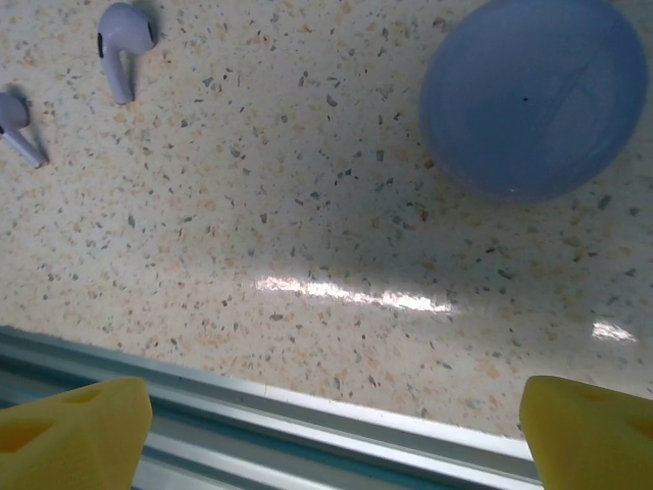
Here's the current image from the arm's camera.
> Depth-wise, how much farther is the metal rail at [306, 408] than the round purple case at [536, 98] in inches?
2.6 inches
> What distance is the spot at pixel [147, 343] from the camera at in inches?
7.0 inches
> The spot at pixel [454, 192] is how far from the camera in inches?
4.7 inches
